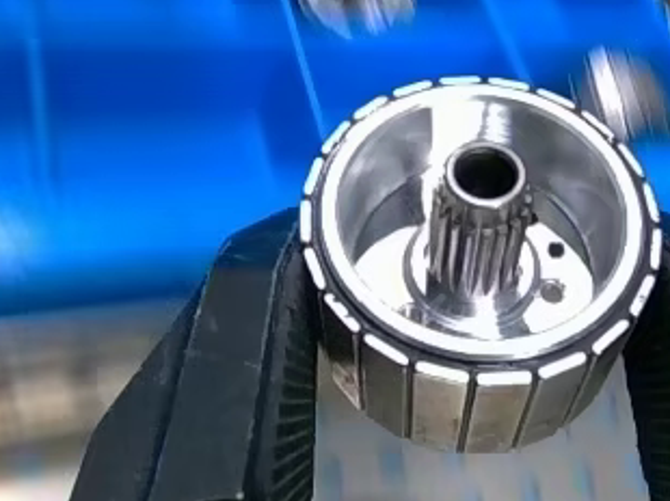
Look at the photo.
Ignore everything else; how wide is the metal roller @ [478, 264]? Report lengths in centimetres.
3.3 cm

